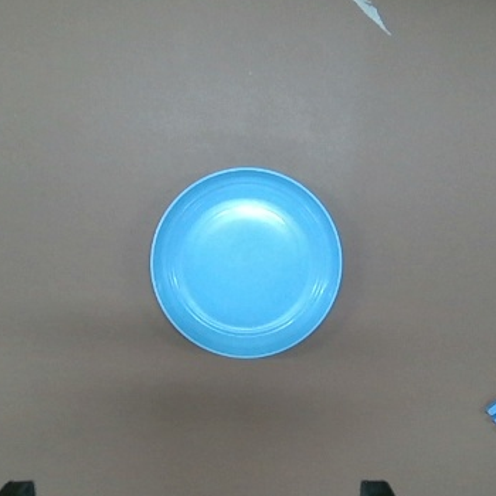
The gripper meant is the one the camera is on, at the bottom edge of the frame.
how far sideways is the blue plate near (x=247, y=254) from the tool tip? Right 2.3 cm
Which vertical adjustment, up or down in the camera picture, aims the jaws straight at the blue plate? Up
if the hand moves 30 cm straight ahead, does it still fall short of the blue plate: Yep
